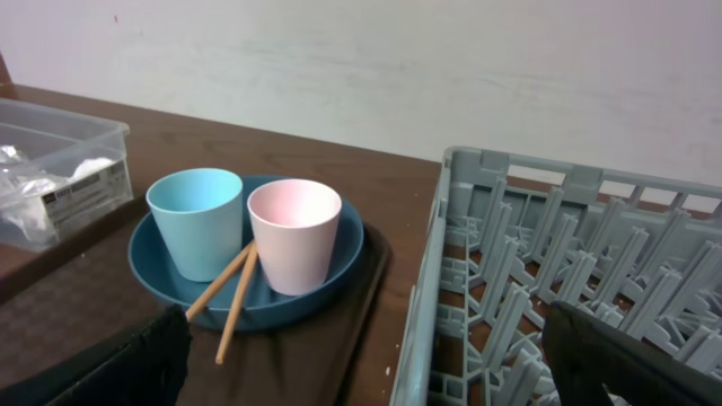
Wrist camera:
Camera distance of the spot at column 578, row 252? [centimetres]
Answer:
38.8 centimetres
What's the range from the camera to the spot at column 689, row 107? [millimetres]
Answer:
465 millimetres
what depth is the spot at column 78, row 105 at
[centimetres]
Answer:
73.1 centimetres
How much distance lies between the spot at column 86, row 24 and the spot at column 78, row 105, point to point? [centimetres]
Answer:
15.7 centimetres
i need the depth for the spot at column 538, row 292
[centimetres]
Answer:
34.2 centimetres
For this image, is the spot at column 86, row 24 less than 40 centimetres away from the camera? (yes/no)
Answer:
no
